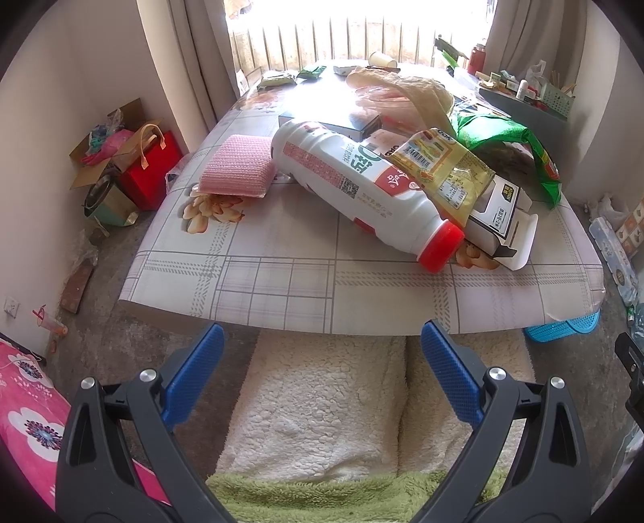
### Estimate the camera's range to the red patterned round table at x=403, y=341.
I can't spot any red patterned round table.

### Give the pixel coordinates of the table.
x=282, y=282

